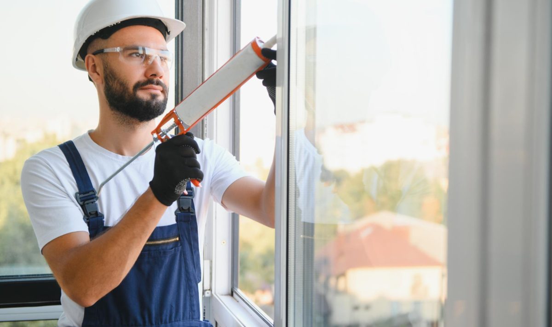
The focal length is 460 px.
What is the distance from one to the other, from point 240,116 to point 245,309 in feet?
2.45

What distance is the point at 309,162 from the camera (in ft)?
2.37

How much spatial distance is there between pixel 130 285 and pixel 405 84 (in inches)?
43.1

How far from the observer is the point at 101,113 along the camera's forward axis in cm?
154

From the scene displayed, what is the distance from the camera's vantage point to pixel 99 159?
1427 millimetres

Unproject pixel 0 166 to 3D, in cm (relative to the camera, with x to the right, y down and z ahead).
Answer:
(-112, 1, 186)

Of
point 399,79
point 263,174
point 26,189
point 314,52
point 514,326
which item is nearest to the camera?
point 514,326

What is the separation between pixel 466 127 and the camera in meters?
0.44

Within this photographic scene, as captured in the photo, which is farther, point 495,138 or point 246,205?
point 246,205

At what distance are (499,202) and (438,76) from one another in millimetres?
137

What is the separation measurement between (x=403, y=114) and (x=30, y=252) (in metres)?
1.88

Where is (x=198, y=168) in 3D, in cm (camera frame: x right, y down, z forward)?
(-21, 1, 121)

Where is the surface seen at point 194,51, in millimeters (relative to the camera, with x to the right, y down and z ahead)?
(-337, -465, 1901)

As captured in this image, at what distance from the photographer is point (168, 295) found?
1.35m

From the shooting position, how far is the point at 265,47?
1.03m

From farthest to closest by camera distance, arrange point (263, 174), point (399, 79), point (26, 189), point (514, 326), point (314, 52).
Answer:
point (263, 174) → point (26, 189) → point (314, 52) → point (399, 79) → point (514, 326)

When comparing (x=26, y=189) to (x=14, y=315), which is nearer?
(x=26, y=189)

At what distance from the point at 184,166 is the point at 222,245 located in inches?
31.4

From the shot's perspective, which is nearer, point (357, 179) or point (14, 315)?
point (357, 179)

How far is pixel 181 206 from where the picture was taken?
4.56 feet

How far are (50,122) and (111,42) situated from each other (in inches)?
25.6

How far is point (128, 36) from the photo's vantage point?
1426 mm

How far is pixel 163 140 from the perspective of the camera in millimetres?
1251
